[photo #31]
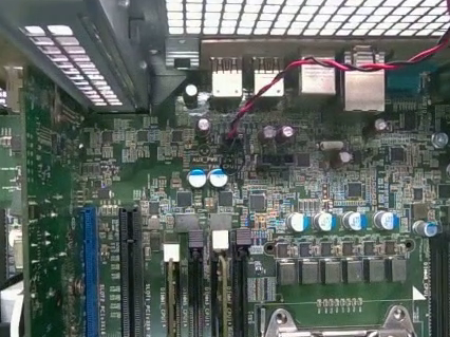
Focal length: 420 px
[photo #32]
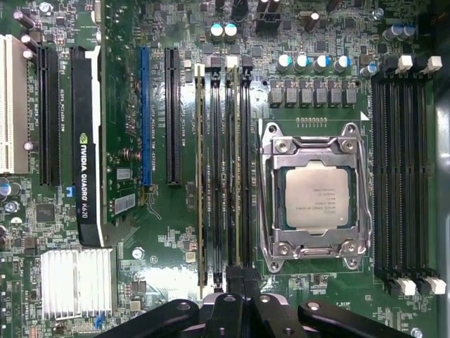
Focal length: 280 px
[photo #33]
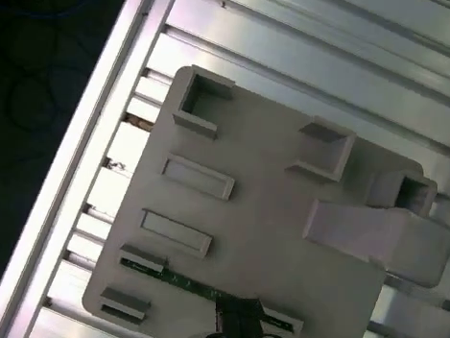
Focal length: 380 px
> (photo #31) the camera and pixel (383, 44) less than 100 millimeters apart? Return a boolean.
False
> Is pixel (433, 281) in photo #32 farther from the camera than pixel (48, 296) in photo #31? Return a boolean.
True
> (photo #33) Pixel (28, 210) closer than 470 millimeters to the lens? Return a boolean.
False
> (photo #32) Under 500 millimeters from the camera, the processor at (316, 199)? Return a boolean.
True
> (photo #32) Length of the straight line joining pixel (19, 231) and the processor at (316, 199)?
200 millimeters
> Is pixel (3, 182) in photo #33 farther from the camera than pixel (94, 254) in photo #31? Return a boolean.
True
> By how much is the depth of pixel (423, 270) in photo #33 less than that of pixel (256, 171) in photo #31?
29 millimeters
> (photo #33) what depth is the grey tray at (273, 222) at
301 millimeters
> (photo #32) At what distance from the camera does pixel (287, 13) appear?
194 millimeters
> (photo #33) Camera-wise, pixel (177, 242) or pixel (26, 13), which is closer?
Pixel (177, 242)
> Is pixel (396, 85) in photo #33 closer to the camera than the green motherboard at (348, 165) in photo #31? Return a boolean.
False
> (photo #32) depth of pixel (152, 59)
190 millimeters
